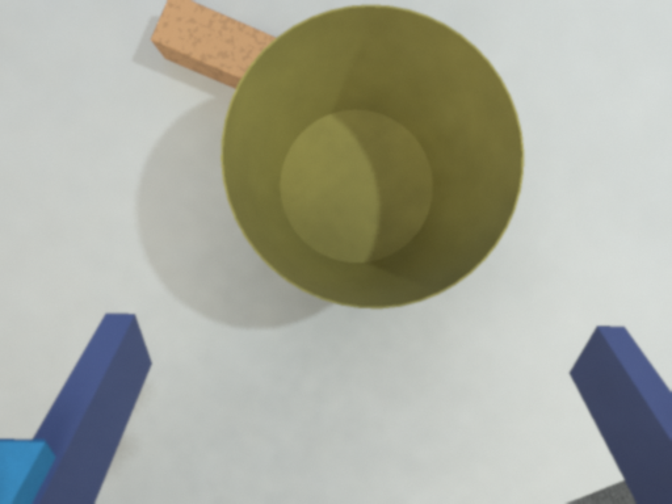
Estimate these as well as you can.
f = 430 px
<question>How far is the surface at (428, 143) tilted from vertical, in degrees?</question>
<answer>18</answer>
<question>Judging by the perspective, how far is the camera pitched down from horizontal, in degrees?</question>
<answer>87</answer>
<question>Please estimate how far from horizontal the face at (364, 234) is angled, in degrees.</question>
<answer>0</answer>
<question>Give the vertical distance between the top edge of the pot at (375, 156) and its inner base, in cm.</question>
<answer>9.8</answer>
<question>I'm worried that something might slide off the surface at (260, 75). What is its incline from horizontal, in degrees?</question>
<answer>82</answer>
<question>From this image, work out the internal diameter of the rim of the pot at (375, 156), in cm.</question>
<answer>16.1</answer>
